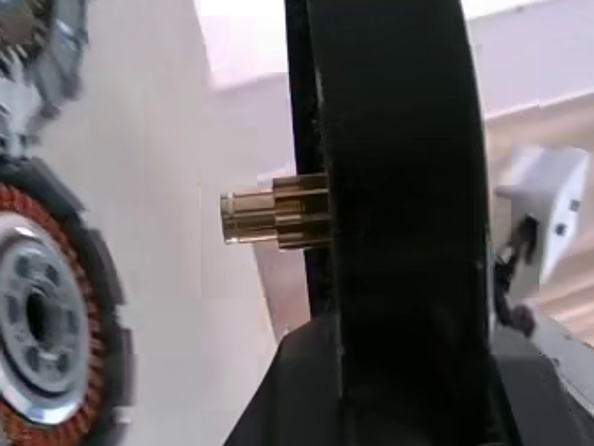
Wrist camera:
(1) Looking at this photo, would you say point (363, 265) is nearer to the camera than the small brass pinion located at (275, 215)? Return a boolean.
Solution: True
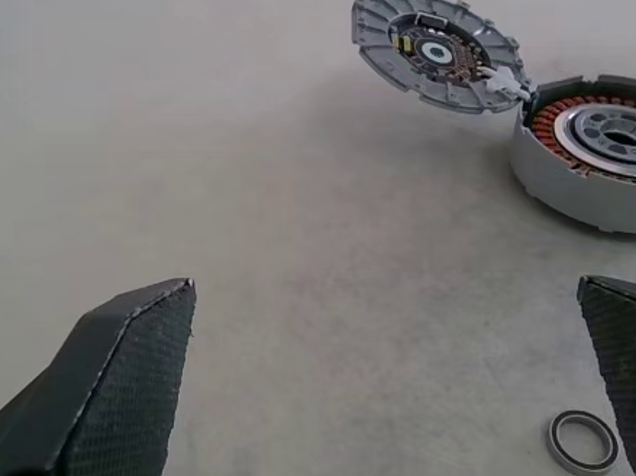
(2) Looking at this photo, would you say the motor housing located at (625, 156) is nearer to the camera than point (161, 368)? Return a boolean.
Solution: False
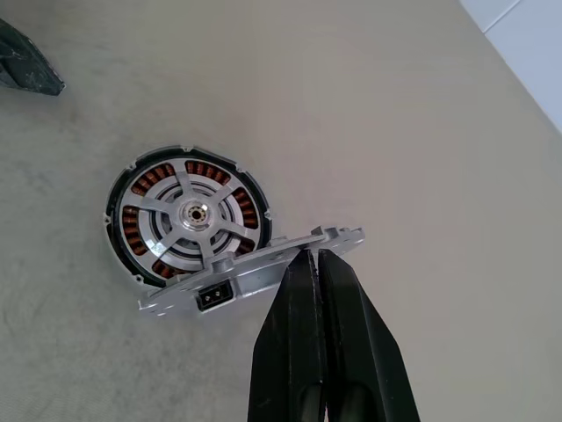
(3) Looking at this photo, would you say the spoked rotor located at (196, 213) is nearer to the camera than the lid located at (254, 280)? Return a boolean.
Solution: False
